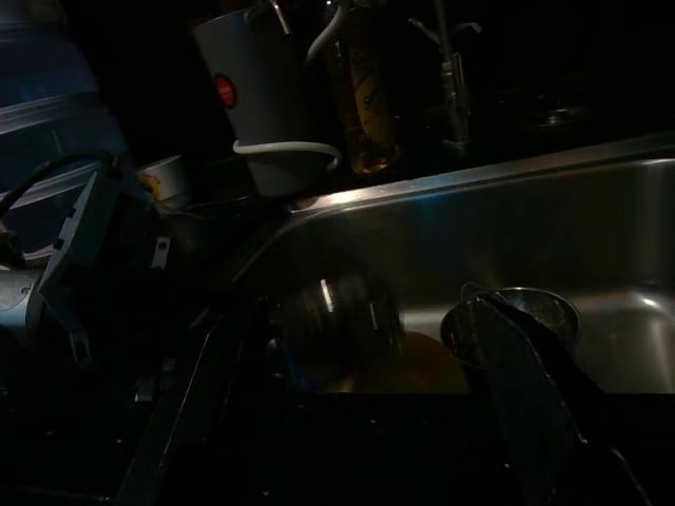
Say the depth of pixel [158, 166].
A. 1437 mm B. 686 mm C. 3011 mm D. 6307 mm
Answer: B
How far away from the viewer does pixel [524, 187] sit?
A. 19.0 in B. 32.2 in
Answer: A
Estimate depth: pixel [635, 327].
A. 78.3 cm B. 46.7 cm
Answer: B
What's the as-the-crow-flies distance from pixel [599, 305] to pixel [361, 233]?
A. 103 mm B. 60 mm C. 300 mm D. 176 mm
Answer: C
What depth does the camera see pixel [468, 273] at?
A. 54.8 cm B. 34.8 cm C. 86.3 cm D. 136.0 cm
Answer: A
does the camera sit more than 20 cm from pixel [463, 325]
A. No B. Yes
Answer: B
